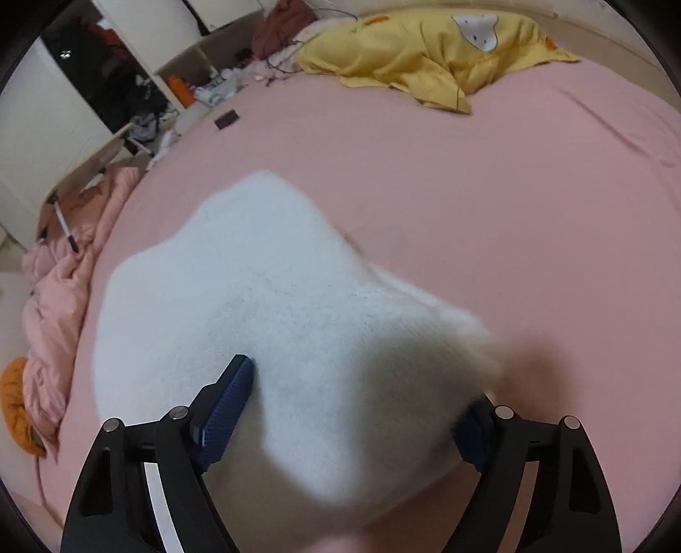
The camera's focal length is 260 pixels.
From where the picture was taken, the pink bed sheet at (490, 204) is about 0.156 m away.
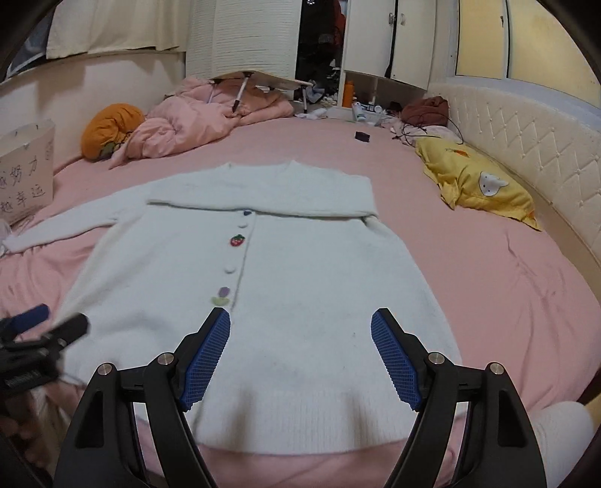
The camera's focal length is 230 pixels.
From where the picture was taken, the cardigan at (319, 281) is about 0.270 m away.
